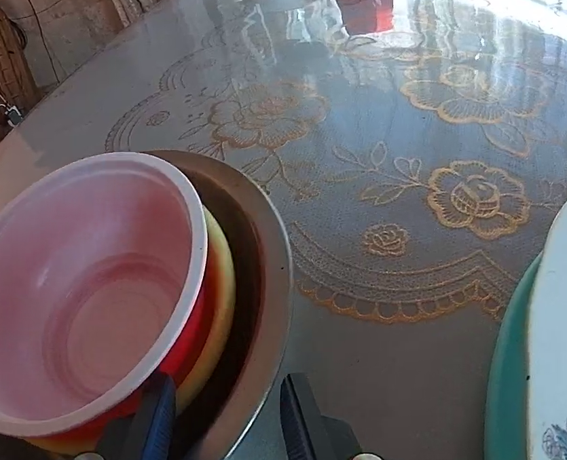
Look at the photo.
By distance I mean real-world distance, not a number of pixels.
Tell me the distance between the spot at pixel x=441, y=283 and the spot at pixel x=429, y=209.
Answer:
4.4 cm
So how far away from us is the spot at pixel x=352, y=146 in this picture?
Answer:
24.7 cm
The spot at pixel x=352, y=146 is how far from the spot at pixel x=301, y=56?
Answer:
14.5 cm
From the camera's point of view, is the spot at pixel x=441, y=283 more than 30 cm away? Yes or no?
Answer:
no
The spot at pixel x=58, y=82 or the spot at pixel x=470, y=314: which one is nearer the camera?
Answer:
the spot at pixel x=470, y=314
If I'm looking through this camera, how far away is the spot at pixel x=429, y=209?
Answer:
20.2 cm
